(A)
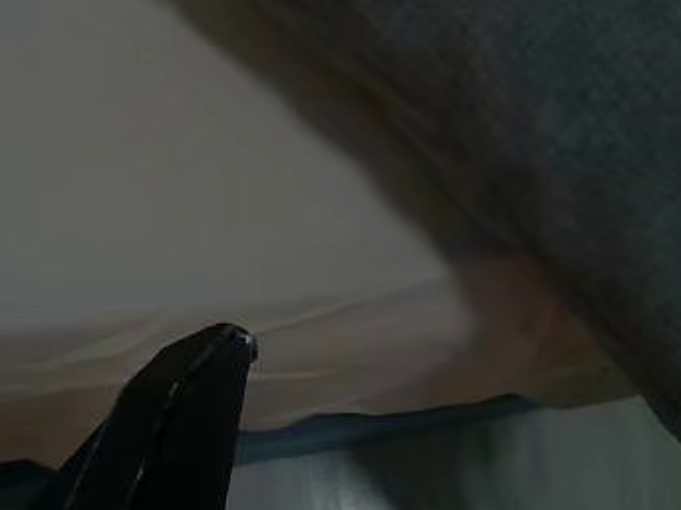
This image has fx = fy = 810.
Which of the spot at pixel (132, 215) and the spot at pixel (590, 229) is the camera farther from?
It's the spot at pixel (132, 215).
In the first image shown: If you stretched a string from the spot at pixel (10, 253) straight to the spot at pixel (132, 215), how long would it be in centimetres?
Roughly 4.3 centimeters in a straight line.
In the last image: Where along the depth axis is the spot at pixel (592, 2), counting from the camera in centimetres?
It's 21.0 centimeters away.
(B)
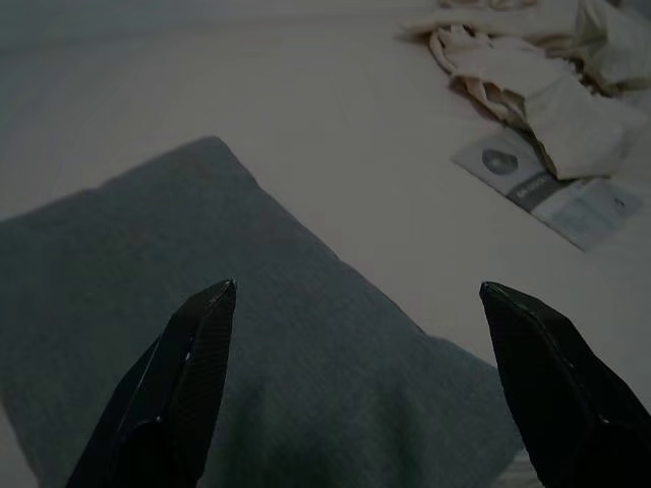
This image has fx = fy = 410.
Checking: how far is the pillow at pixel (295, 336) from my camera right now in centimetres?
That's 26.3 centimeters.
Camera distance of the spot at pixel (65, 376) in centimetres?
The camera is 24.6 centimeters from the spot at pixel (65, 376).
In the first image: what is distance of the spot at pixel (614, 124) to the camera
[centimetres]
I'd estimate 20.8 centimeters.
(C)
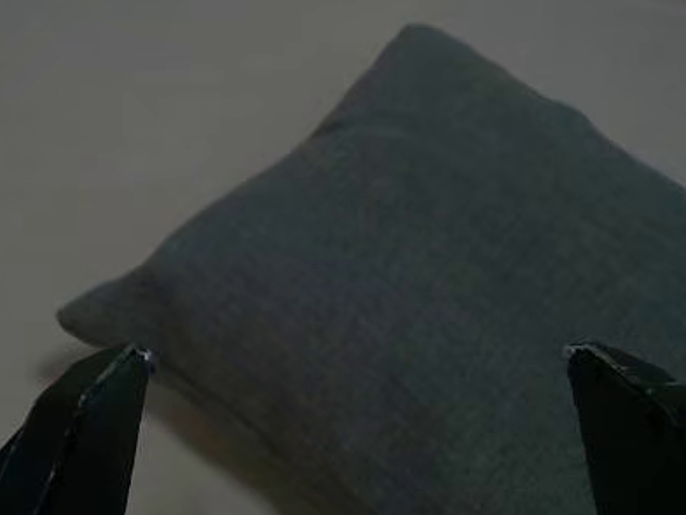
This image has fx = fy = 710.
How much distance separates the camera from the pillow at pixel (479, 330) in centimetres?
Close to 25.2 centimeters.
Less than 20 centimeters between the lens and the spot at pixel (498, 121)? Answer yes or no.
no
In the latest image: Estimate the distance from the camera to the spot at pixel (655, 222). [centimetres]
Depth: 31.9 centimeters.
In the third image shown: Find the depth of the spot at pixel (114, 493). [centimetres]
Maybe 9.2 centimeters.
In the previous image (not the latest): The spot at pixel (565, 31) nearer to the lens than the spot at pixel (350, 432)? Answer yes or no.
no
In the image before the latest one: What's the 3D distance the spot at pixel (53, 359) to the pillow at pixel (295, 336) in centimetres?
Estimated: 14.7 centimeters.
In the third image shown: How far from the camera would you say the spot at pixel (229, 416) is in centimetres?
Approximately 26.0 centimeters.
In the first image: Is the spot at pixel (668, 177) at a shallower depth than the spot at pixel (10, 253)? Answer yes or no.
yes
